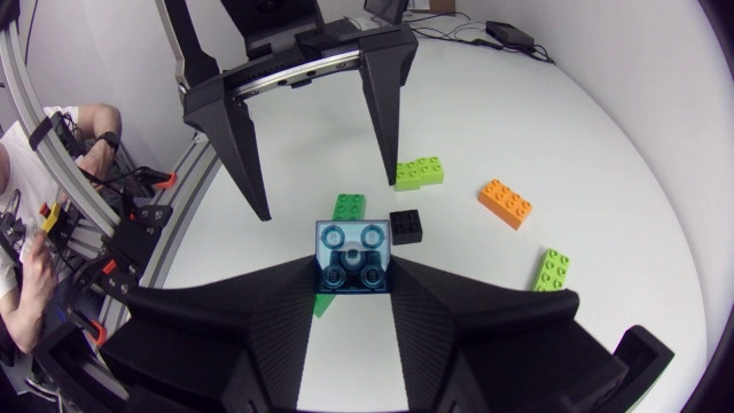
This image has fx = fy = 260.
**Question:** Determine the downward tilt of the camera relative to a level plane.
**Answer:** Around 51 deg.

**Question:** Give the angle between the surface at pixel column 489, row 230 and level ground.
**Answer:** Around 0 deg.

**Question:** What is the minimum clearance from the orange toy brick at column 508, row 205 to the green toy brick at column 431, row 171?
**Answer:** Around 5.2 cm.

